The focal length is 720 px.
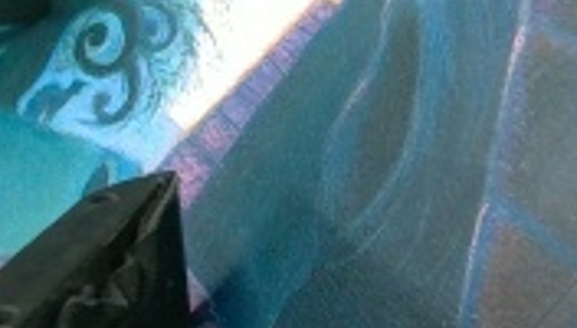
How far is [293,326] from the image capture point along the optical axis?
87 millimetres

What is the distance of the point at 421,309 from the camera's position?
0.263 feet

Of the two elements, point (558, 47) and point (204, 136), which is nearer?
point (558, 47)

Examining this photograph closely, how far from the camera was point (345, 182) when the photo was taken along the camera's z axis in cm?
9.0

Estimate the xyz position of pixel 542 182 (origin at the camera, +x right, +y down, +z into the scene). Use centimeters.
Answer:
(2.9, 0.2, 7.8)

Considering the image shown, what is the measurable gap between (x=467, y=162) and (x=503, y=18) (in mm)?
20

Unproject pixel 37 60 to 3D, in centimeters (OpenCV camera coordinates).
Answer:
(-4.8, -2.0, 14.9)

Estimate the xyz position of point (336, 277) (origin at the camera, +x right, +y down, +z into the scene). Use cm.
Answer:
(0.6, 1.4, 8.7)

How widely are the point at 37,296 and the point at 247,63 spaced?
50 mm

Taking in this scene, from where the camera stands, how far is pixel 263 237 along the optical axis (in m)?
0.093

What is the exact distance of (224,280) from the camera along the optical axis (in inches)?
3.70

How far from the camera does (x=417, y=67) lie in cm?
9.0

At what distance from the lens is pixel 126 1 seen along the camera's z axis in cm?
14.3

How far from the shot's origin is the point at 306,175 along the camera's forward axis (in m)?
0.093

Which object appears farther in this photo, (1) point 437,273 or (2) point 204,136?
(2) point 204,136

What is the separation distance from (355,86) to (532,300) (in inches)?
1.43

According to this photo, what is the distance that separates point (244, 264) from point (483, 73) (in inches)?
1.52

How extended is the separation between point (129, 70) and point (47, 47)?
22 mm

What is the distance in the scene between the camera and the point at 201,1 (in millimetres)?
133

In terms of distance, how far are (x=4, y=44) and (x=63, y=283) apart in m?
0.100
